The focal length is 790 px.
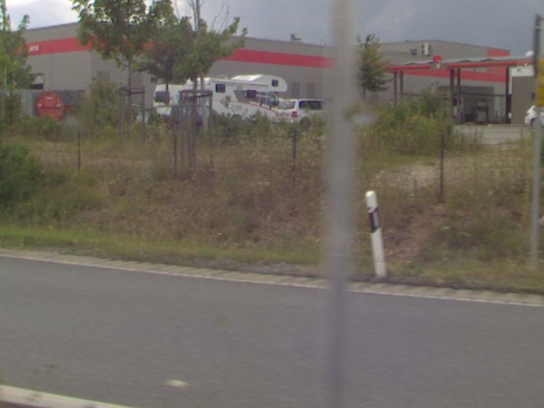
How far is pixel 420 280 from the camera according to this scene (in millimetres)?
9825

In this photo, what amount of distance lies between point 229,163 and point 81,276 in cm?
759

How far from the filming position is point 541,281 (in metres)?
9.68

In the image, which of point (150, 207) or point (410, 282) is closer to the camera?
point (410, 282)

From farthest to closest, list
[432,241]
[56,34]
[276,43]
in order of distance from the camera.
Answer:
1. [276,43]
2. [56,34]
3. [432,241]

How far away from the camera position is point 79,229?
16206 millimetres

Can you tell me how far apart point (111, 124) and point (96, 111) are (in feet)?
8.74

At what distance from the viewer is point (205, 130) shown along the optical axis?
22.3 m

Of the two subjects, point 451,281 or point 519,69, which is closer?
point 451,281

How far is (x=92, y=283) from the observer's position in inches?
373

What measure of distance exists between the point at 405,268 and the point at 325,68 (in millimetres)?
64723

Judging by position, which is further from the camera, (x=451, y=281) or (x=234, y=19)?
(x=234, y=19)

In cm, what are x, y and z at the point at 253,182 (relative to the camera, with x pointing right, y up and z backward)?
(-37, 41, -1579)

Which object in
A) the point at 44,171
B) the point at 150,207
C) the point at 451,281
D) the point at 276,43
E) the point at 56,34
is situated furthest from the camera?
the point at 276,43

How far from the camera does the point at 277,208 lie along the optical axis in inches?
598

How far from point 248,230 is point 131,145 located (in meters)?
7.73

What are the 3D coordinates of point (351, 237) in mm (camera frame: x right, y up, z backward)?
(1317, -526, -13422)

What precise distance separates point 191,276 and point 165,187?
7.26 metres

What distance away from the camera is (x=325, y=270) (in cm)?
1070

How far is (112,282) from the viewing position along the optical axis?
950 centimetres

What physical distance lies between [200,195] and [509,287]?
27.2 feet

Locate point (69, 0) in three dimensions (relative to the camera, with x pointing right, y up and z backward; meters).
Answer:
(-5.75, 5.56, -22.07)

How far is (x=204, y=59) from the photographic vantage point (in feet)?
57.7
